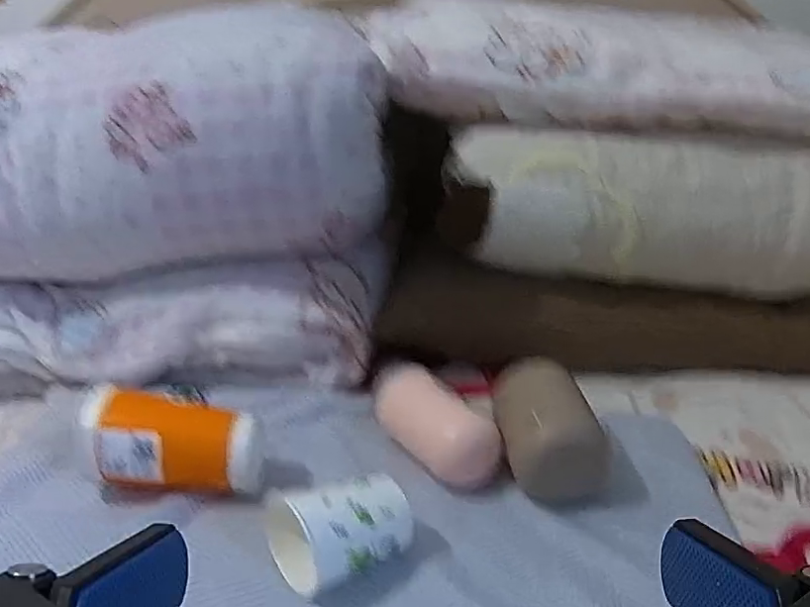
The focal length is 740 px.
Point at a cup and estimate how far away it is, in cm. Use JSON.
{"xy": [341, 533], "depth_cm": 43.4}
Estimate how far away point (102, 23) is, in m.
1.017
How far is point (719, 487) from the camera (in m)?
0.583
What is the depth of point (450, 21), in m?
0.703
